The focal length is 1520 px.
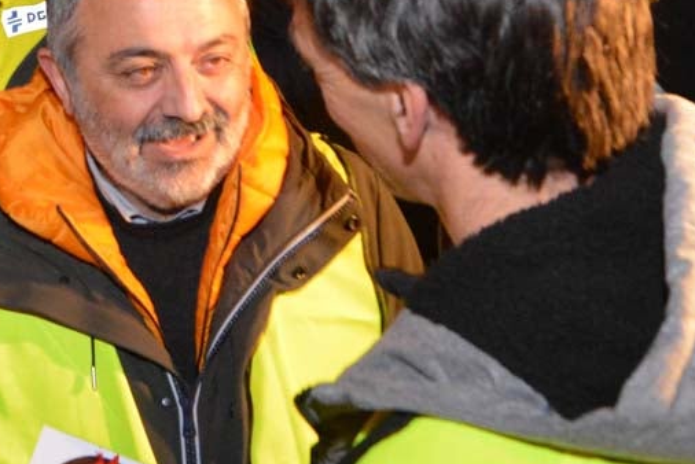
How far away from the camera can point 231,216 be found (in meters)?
2.46

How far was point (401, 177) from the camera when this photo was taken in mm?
1626

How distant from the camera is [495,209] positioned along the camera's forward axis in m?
1.50

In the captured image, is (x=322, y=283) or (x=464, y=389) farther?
(x=322, y=283)

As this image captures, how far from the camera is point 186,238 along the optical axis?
2579 mm

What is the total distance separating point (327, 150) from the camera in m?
2.71

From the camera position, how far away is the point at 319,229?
2.46 m

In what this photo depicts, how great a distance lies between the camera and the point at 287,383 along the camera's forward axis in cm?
241

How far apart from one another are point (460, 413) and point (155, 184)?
125 cm

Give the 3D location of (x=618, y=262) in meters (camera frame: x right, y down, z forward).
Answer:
(0.25, 0.03, 1.40)

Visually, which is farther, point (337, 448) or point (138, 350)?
point (138, 350)

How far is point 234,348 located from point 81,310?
25cm

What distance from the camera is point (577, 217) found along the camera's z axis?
1436mm

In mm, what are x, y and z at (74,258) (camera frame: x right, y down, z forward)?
(-427, 42, 2374)

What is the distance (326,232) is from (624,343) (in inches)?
46.2

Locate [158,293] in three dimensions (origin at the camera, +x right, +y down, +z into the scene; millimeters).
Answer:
(-316, 102, 2539)

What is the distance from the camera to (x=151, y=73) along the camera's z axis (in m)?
2.51

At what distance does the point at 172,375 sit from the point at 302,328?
22 centimetres

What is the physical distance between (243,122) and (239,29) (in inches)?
7.2

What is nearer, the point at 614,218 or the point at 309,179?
the point at 614,218

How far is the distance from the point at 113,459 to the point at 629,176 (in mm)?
988
